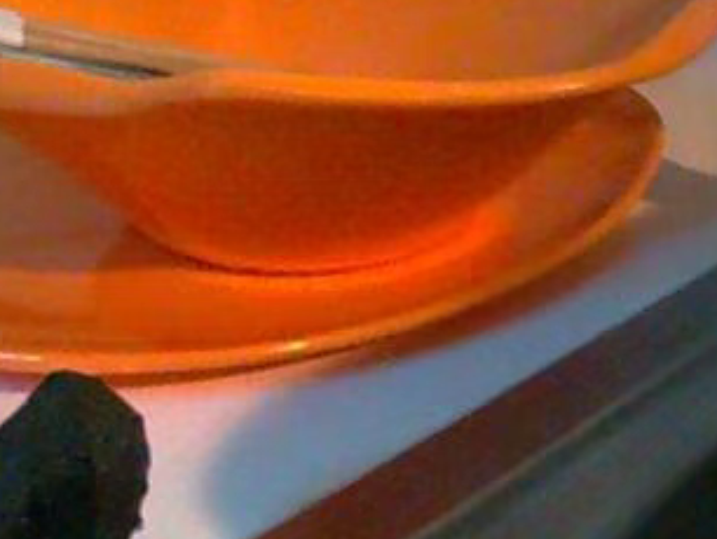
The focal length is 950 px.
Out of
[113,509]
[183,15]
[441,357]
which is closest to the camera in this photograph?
[113,509]

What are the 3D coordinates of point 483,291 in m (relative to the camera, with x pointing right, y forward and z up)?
(0.027, 0.206, -0.005)

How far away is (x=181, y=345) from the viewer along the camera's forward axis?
190mm

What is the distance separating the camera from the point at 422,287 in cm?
21.4

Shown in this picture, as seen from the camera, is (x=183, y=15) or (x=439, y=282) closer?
(x=439, y=282)

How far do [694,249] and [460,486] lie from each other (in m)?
0.114

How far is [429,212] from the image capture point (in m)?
0.203

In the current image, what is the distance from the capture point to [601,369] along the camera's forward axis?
0.196 meters

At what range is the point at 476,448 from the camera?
174mm

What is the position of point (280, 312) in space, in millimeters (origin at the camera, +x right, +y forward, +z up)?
(-17, 205, -10)

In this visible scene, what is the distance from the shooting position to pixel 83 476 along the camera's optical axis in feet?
0.271

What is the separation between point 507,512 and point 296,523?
3.7 centimetres

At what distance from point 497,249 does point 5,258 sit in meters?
0.115

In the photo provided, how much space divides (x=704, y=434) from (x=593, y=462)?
0.029 metres

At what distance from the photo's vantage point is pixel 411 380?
0.635 feet

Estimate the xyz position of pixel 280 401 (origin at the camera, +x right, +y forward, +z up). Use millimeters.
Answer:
(-16, 187, -27)

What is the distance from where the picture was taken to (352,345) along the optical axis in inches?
7.78

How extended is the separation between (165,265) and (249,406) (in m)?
0.049

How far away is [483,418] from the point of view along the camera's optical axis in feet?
0.592

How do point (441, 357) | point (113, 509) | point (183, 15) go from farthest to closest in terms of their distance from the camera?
point (183, 15) → point (441, 357) → point (113, 509)

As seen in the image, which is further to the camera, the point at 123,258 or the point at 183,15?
the point at 183,15

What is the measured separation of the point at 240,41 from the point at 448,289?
0.110 m

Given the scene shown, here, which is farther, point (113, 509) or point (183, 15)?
point (183, 15)
